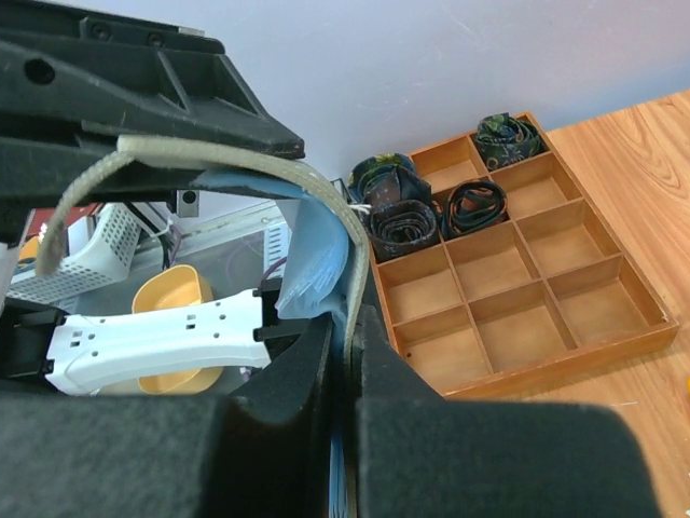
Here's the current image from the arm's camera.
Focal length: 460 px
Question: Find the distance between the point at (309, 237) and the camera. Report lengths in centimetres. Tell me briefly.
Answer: Roughly 12.4 cm from the viewpoint.

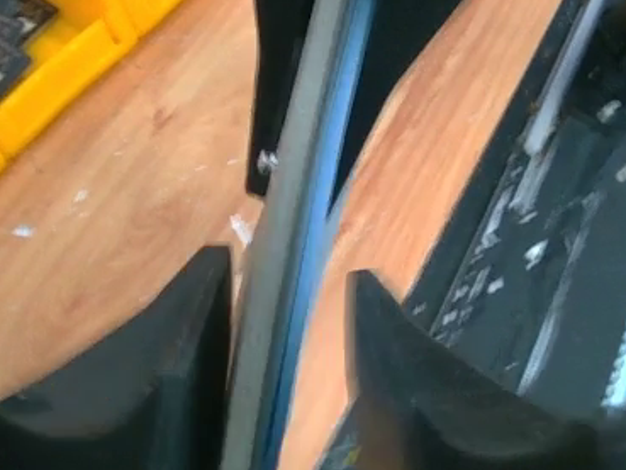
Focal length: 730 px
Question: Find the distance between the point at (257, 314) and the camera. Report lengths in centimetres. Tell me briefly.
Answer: Roughly 9.8 cm from the viewpoint.

